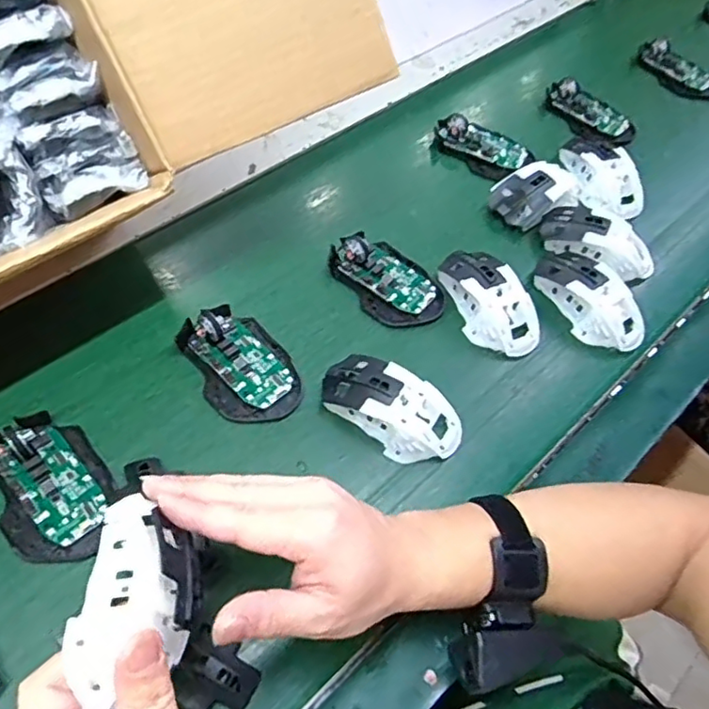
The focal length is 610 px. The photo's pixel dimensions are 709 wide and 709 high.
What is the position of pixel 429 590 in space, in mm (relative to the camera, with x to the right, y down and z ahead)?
(43, 137, 352)

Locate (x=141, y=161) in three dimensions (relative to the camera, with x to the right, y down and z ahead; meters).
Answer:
(-0.157, -0.142, 0.447)

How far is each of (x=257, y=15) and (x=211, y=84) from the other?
0.177 feet

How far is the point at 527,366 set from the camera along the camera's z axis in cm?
53.8

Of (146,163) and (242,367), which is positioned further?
(242,367)

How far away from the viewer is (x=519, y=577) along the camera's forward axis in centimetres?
36.3

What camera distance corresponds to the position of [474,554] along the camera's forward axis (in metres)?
0.367

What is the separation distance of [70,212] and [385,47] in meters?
0.249

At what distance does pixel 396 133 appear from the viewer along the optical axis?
685mm

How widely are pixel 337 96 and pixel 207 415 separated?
0.848 feet

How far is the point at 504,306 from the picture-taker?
0.529 m

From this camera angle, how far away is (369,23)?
1.354 ft

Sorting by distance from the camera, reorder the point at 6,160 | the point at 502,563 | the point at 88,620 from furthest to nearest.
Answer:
the point at 6,160, the point at 502,563, the point at 88,620

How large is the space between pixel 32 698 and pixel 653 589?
33.8 cm

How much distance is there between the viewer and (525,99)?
75.0 centimetres

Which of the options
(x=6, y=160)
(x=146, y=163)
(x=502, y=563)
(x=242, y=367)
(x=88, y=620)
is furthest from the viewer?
(x=242, y=367)

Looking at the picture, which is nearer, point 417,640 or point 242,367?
point 417,640

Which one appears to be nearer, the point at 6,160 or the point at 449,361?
the point at 6,160

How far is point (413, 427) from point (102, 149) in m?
0.303

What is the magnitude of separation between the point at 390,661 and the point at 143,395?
270 millimetres

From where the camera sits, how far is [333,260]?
567 millimetres

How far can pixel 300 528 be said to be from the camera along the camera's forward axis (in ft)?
1.038

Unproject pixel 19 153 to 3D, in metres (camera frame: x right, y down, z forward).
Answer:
(-0.226, -0.135, 0.409)
